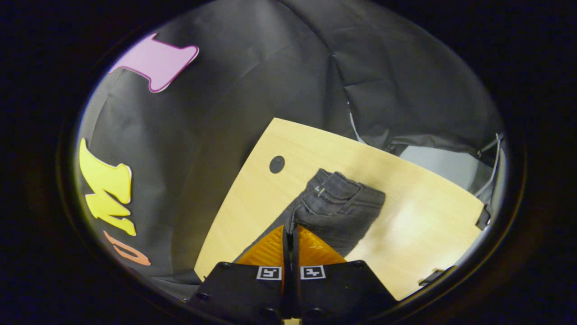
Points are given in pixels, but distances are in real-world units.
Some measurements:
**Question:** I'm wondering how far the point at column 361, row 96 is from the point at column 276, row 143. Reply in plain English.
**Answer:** The distance is about 575 millimetres.

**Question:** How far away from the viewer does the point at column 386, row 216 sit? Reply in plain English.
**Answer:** It's 208 millimetres away.

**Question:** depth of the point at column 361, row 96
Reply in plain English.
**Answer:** 629 millimetres from the camera.

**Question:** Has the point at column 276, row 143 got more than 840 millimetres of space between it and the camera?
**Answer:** no

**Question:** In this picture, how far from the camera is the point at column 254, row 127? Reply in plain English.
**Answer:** 482 millimetres, roughly.

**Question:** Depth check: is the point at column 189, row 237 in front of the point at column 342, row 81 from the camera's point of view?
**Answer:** yes

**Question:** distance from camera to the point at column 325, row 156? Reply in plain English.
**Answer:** I'd say 336 millimetres.

